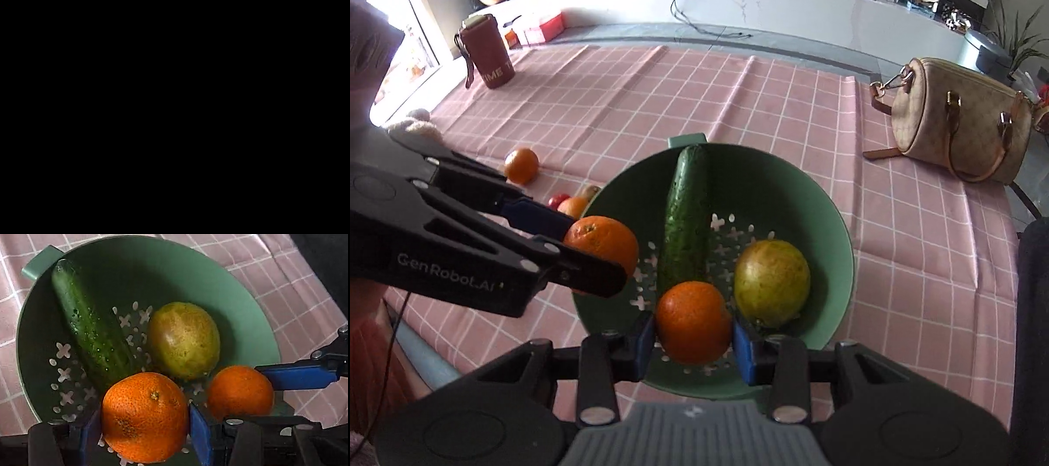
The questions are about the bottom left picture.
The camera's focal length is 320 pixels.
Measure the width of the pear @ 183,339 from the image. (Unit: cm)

Somewhere near 5.9 cm.

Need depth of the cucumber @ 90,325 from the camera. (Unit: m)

0.212 m, roughly.

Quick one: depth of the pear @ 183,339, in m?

Its depth is about 0.245 m.

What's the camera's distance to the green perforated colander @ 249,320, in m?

Approximately 0.265 m.

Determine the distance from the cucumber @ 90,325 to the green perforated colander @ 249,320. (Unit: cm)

Estimated: 13.5 cm.

